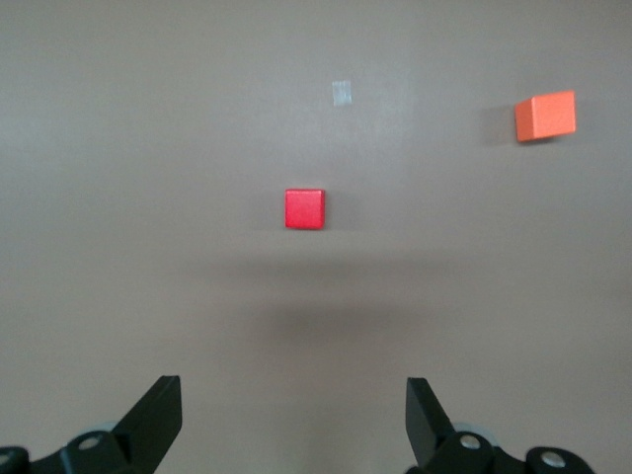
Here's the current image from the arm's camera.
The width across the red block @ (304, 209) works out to 5.2 cm.
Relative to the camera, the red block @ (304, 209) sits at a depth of 49.6 cm.
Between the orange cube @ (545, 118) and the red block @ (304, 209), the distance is 31.7 cm.
